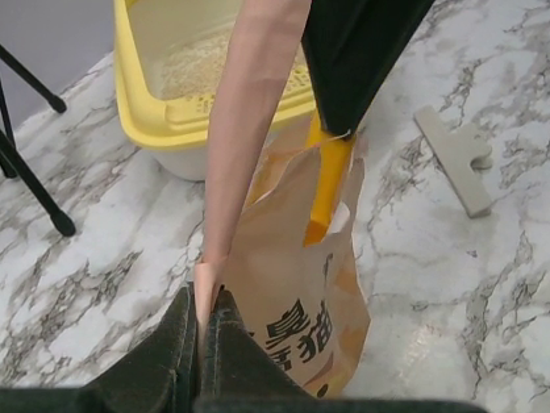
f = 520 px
> Estimate the camera's range to the litter box at column 150, row 137.
a: 104.1 cm
b: 48.4 cm
c: 152.5 cm
d: 71.0 cm
b
> What is the depth value of the point at column 23, row 325?
a: 21.2 cm
b: 45.9 cm
c: 67.7 cm
d: 31.2 cm
b
> Please give distance of the litter box at column 150, row 137 from the point at column 1, row 322.
a: 22.8 cm
b: 39.7 cm
c: 13.1 cm
d: 7.5 cm
a
> depth from camera for the point at column 453, row 308
a: 83.4 cm
b: 20.1 cm
c: 40.9 cm
c
> Give me the direct distance from the point at column 324, row 138 to the point at column 448, row 228.
a: 35.3 cm
b: 69.5 cm
c: 25.1 cm
d: 49.5 cm
c
